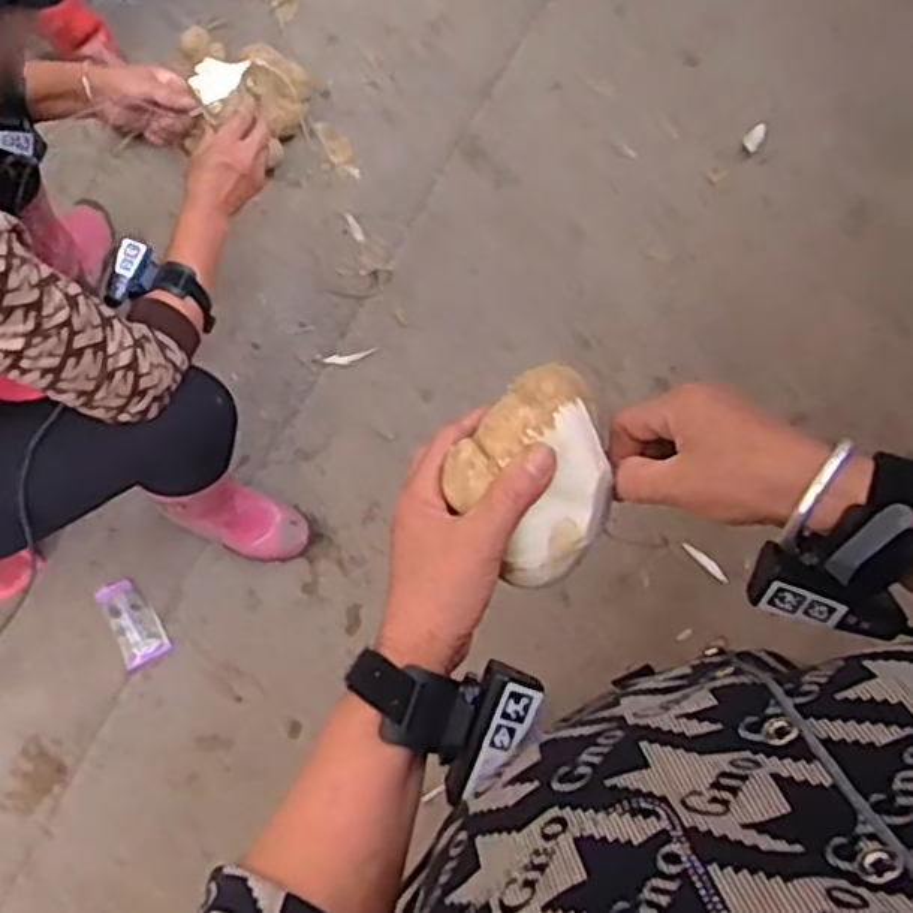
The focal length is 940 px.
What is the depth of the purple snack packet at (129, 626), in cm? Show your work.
Edges: (116, 581), (152, 662)
Physical size ≈ 12.5 cm
Size in pixels = √((152 - 116)² + (662 - 581)²) = 89 px
Distance from the camera = focal length · physical size / size in pixels = 940 · 12.5 / 89 = 132.0 cm
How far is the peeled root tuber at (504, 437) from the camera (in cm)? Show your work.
Edges: (456, 513), (587, 383)
Physical size ≈ 9.3 cm
Size in pixels = √((587 - 456)² + (513 - 383)²) = 185 px
Distance from the camera = focal length · physical size / size in pixels = 940 · 9.3 / 185 = 47.3 cm
